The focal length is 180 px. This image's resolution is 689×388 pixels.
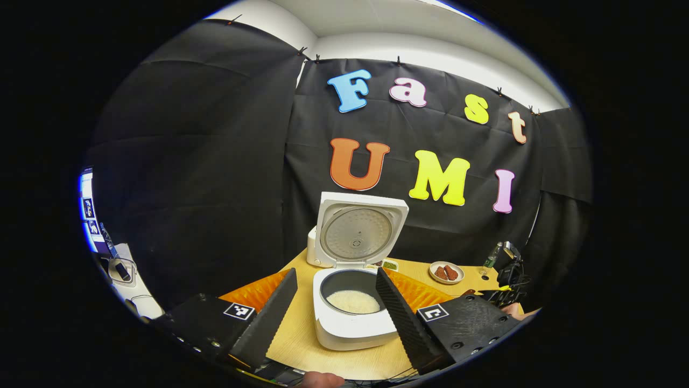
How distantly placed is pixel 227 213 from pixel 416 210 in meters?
0.923

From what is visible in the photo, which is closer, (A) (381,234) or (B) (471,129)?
(A) (381,234)

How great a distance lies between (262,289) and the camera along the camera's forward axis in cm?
9.8

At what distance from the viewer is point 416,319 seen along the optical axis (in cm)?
6.3

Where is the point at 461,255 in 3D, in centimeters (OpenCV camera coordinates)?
(69.5, 38.4, 78.5)

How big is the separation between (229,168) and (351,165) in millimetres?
603

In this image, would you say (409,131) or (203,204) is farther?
(409,131)

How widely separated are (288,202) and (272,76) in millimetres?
831

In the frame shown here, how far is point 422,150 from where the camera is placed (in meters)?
0.814

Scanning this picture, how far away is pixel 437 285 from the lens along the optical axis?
0.545 m

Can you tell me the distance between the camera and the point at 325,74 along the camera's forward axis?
82.8 centimetres

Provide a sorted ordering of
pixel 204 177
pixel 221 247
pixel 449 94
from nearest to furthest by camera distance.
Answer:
pixel 204 177 → pixel 221 247 → pixel 449 94

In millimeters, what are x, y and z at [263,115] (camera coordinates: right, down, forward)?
(-394, -461, 696)

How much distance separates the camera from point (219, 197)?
1.949ft

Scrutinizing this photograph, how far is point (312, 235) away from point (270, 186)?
419mm

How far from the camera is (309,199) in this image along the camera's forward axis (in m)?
0.937

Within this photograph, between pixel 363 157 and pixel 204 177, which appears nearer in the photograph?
pixel 204 177

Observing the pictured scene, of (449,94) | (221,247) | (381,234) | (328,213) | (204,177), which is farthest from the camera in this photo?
(449,94)

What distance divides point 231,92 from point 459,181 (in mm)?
1227

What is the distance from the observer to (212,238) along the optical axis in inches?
22.51

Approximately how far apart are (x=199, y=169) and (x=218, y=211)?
8.66 inches

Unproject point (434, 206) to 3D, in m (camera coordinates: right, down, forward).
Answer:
(0.484, 0.051, 0.823)

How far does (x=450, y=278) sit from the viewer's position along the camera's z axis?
565 millimetres
